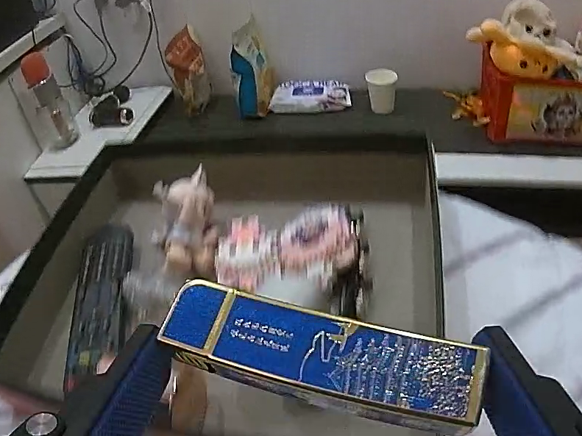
(1) Which way should the camera pan to bring the blue-and-gold battery pack to the middle of the frame: left or right?
A. right
B. left
Solution: A. right
(2) If something struck the blue-and-gold battery pack on its left as seen in the photo, would the blue-and-gold battery pack move toward the middle or the edge of the frame?
A. the middle
B. the edge
Solution: B. the edge
